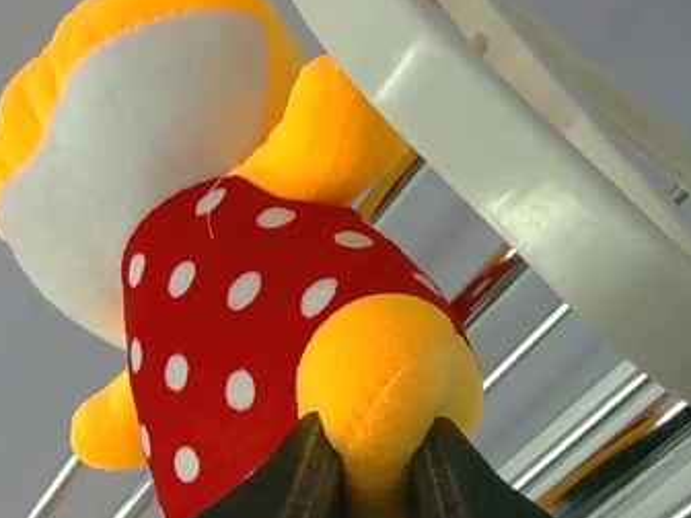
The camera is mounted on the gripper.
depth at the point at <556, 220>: 5 inches
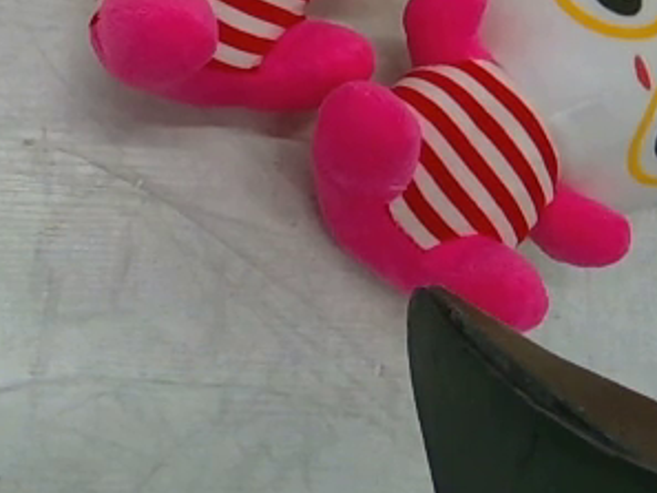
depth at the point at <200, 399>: 14 inches
